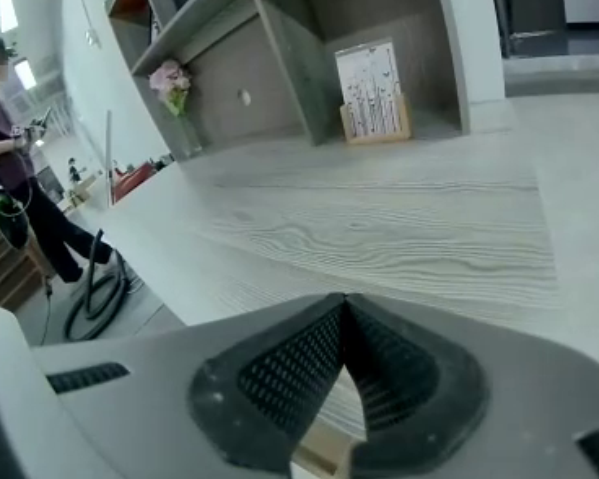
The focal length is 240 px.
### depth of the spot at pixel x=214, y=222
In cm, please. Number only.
33.8

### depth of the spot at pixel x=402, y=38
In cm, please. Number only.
28.6

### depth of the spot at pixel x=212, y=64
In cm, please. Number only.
56.8

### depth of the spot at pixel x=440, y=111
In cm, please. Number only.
31.8

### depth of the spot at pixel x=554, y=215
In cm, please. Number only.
12.3

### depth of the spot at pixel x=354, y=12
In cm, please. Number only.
29.4

